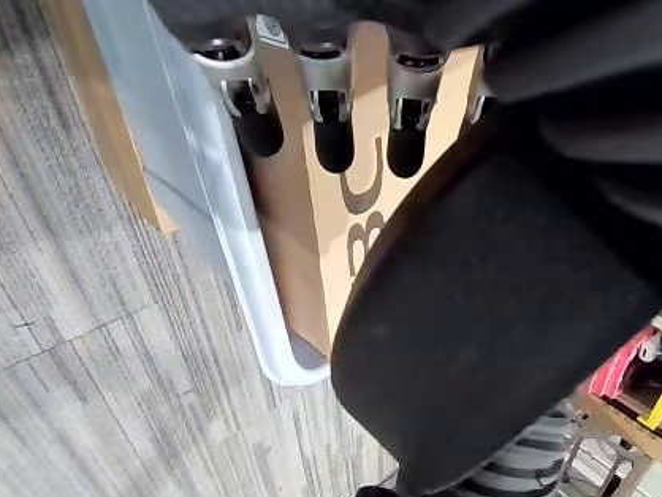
The distance from the camera to the spot at <213, 432> comes out to 1.162 m.
Behind the spot at <504, 331>, at a greater camera distance, sits the spot at <175, 323>, by 0.846 m.
In the real scene, the spot at <41, 0> and the spot at <504, 331> are separated by 0.652 m, point to point.
In camera coordinates, the spot at <53, 391> has a depth of 0.866 m.
Measured in 3D, the distance from the spot at <175, 323> to the spot at <482, 309> is 0.913 m.
